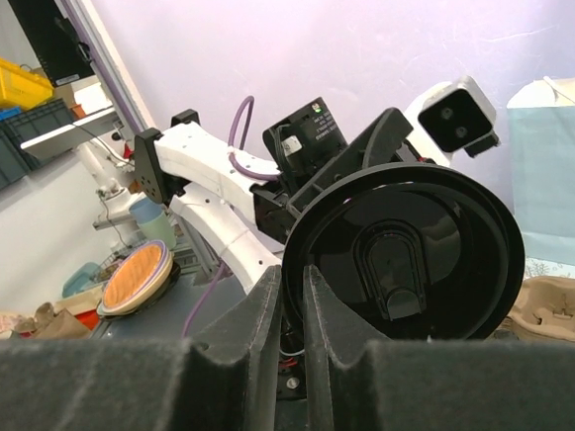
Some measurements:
Report the depth value at the spot at (435, 58).
a) 686 millimeters
b) 1405 millimeters
c) 335 millimeters
d) 164 millimeters

a) 686 millimeters

how far away is the spot at (567, 185) from the spot at (9, 155)
a) 1881 millimeters
b) 2760 millimeters
c) 4048 millimeters
d) 5938 millimeters

b) 2760 millimeters

What's the distance to the spot at (9, 155) from the camera position?
a) 2348 millimeters
b) 8249 millimeters
c) 4401 millimeters

a) 2348 millimeters

Tell me how far into the scene the spot at (128, 217) sits, measured from the camera.
a) 1399 millimeters
b) 2676 millimeters

a) 1399 millimeters

Estimate the distance from the camera to the spot at (76, 312).
a) 6898 millimeters
b) 2227 millimeters
c) 3919 millimeters
d) 12138 millimeters

b) 2227 millimeters

Do you think the spot at (327, 255) or the spot at (567, 185) is closer to the camera?
a) the spot at (327, 255)
b) the spot at (567, 185)

a) the spot at (327, 255)

distance the spot at (435, 58) and the spot at (128, 217)
a) 1133 millimeters
b) 697 millimeters

a) 1133 millimeters

